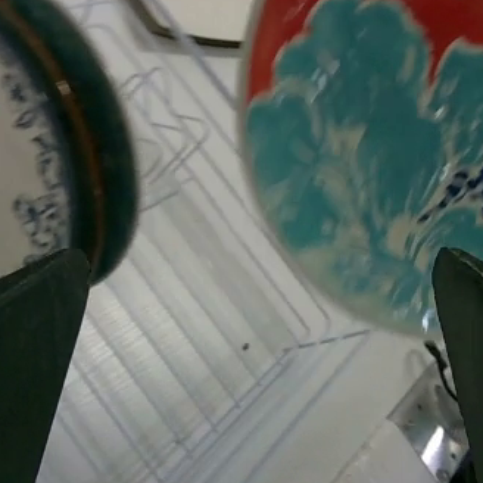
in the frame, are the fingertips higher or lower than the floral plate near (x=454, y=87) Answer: lower
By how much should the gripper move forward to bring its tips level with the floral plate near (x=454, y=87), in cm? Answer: 9.3 centimeters
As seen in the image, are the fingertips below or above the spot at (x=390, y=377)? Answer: above
